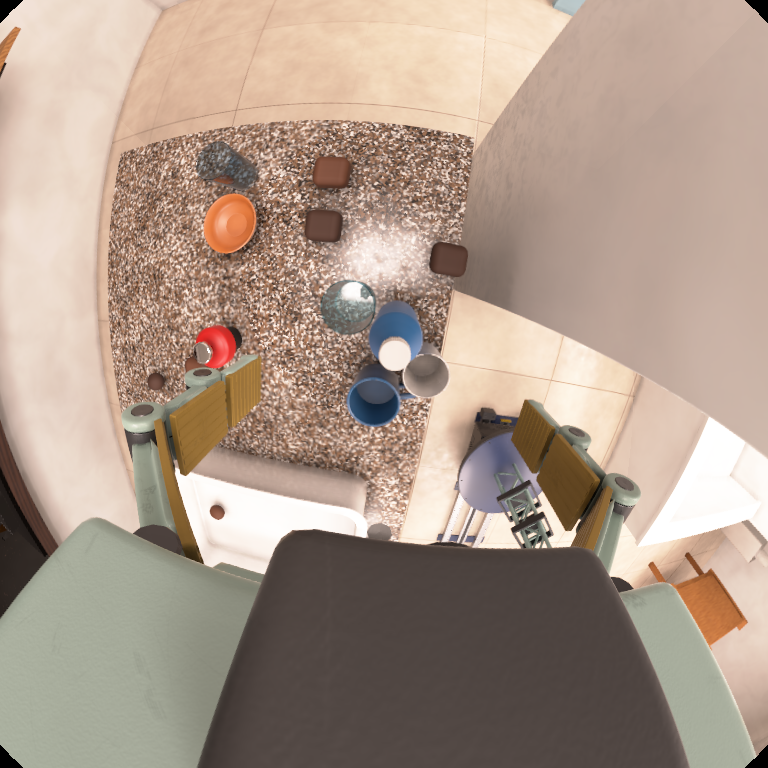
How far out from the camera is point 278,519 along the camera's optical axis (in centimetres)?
74.5

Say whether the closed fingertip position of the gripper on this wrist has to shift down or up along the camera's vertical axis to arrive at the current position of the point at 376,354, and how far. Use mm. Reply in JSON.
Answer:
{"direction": "up", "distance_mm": 48}

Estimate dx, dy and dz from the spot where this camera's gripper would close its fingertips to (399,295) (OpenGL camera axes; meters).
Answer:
(0.023, 0.169, -0.348)

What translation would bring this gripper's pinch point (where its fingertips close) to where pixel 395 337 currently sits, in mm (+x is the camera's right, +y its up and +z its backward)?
(8, 61, -138)

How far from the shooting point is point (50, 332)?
1.085 meters

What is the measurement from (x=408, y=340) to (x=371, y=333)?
0.057 m

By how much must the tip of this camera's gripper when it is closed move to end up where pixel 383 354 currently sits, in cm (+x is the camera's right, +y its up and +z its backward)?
(-0.5, 4.2, -13.0)

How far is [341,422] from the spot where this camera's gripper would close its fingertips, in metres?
0.457

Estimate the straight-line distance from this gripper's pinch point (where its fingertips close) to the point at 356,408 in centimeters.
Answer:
36.6

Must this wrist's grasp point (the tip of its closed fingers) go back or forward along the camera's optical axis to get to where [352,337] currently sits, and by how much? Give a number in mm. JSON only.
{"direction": "forward", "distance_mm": 379}

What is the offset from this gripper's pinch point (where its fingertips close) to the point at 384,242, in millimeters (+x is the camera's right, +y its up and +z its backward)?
(-4, 259, -316)

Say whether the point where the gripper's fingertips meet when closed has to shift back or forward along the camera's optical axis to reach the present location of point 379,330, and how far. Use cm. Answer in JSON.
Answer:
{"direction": "forward", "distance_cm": 17.9}

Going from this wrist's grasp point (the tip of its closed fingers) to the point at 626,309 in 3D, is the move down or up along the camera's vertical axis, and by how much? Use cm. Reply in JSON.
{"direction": "up", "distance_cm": 7.8}

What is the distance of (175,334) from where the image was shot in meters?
0.596

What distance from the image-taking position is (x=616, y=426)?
1.568 metres

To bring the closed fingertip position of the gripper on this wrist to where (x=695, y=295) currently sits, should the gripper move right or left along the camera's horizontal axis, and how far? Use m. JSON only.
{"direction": "right", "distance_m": 0.216}

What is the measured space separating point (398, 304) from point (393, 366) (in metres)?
0.184

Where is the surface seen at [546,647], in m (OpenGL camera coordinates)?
(0.011, -0.018, -0.014)

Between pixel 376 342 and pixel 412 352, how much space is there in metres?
0.046

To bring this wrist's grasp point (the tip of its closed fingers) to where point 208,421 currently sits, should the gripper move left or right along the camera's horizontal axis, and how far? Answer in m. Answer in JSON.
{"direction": "left", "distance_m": 0.091}
